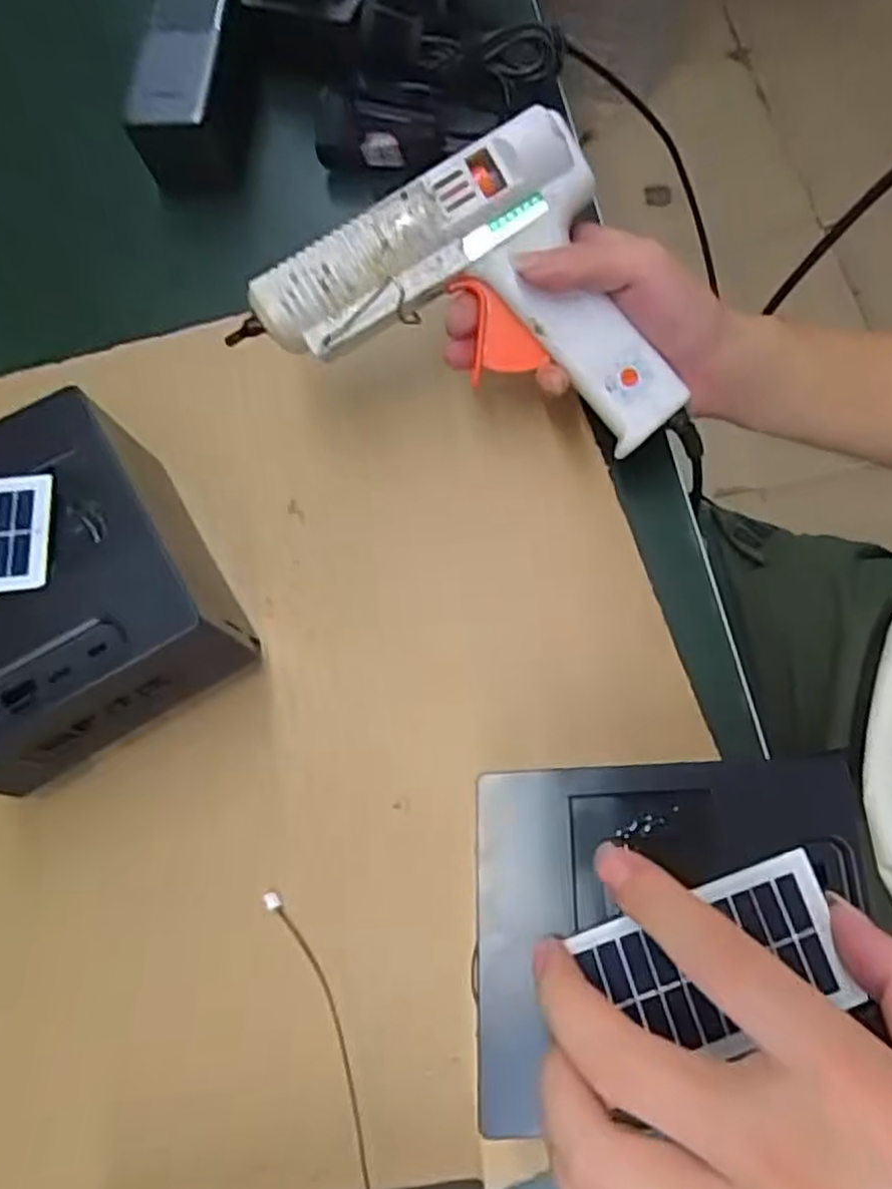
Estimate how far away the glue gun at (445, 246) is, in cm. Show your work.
Endpoints: (230, 342), (569, 132)
Actual size ≈ 19.9 cm
Size in the image = √((569 - 230)² + (342 - 132)²) = 399 px
Focal length ≈ 750 px
Distance = focal length · actual size / size in the image = 750 · 19.9 / 399 = 37.4 cm
